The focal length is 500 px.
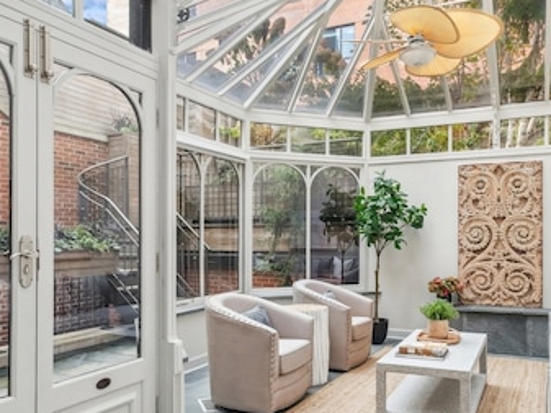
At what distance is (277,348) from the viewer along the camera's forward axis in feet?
11.9

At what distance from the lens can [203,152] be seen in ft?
18.3

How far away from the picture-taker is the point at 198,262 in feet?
18.2

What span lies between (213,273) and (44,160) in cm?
343

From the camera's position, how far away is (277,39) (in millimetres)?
5493

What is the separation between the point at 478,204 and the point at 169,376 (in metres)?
4.49

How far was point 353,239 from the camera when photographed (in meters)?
6.69

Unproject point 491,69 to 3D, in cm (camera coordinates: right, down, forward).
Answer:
(245, -155, 558)

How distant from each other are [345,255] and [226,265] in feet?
5.59

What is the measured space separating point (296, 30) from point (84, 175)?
3536 mm

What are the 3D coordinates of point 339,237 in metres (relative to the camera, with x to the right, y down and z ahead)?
(0.87, 0.42, 6.69)

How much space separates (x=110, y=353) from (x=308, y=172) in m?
4.34

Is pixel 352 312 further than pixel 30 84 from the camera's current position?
Yes

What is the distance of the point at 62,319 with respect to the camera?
2.52 metres

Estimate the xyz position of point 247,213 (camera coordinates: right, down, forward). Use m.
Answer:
(-0.32, 0.09, 6.21)

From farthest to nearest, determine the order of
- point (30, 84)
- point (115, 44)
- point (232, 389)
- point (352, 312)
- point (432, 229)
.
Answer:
1. point (432, 229)
2. point (352, 312)
3. point (232, 389)
4. point (115, 44)
5. point (30, 84)

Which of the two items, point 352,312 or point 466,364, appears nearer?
point 466,364

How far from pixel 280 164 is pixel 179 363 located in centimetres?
391

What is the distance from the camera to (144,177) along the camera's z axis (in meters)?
2.98

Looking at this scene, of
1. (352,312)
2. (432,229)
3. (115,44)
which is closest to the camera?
(115,44)

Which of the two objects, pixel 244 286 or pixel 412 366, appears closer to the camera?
pixel 412 366

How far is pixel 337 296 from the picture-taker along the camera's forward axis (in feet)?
18.1

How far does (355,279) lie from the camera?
6685 millimetres
